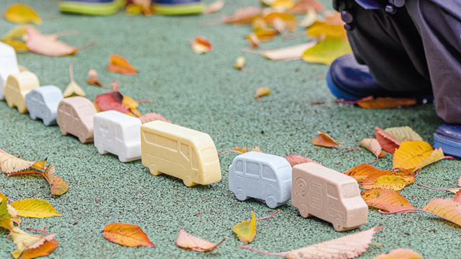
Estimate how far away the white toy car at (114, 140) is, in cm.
201.8
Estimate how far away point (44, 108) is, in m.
2.121
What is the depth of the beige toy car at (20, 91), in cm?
216.8
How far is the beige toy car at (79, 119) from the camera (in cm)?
207.5
